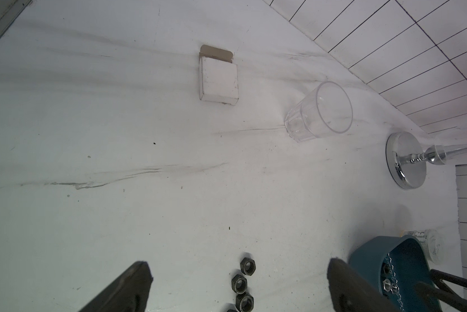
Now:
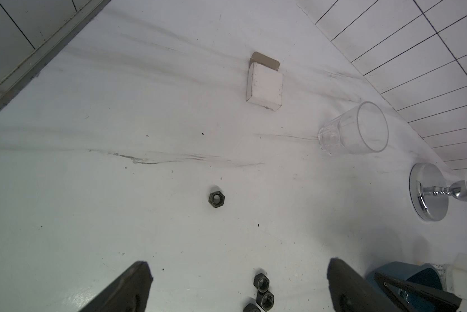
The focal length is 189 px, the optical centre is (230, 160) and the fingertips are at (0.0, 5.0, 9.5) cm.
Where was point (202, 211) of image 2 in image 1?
[163, 225]
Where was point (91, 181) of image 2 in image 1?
[28, 218]
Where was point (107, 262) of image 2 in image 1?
[60, 301]
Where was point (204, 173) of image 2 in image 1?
[162, 184]
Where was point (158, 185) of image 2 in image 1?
[109, 208]
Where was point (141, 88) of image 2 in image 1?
[75, 106]
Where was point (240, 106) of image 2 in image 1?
[194, 106]
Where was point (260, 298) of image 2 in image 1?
[238, 303]
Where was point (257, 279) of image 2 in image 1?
[234, 282]
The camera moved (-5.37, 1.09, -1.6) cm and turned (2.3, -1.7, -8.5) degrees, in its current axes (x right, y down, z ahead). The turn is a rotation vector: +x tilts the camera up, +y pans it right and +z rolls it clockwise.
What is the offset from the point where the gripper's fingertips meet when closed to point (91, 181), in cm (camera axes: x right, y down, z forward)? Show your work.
In image 1: (28, 218)
Lens distortion: small
With the camera's turn undone = (28, 218) rotated by (-2.3, 1.7, 8.5) degrees = (31, 195)
Disparity in x = 31 − 91 = -60 px
Pixels from centre = 31 − 230 = -199 px
Depth = (focal length × move right − pixels from centre × move ahead) ÷ disparity = (189 × (-5.37) − (-199) × (-1.6)) ÷ (-60) = (-1014.93 − 318.4) ÷ (-60) = -1333.33 ÷ (-60) = 22.2 cm
Right of the camera ≈ -16.5 cm
Down from the camera ≈ 2.3 cm
From the fingertips = (right, down, depth) − fingertips = (-16.5, 2.3, 22.2) − (0.0, 5.0, 9.5) = (-16.5, -2.7, 12.7) cm
Between the fingers? no
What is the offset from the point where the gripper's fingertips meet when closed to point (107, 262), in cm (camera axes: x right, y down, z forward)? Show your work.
In image 1: (60, 301)
Lens distortion: small
With the camera's turn undone = (60, 301) rotated by (-2.3, 1.7, 8.5) degrees = (46, 282)
Disparity in x = 46 − 107 = -61 px
Pixels from centre = 46 − 230 = -184 px
Depth = (focal length × move right − pixels from centre × move ahead) ÷ disparity = (189 × (-5.37) − (-184) × (-1.6)) ÷ (-61) = (-1014.93 − 294.4) ÷ (-61) = -1309.33 ÷ (-61) = 21.5 cm
Right of the camera ≈ -14.2 cm
Down from the camera ≈ 10.9 cm
From the fingertips = (right, down, depth) − fingertips = (-14.2, 10.9, 21.5) − (0.0, 5.0, 9.5) = (-14.2, 5.9, 12.0) cm
Between the fingers? no
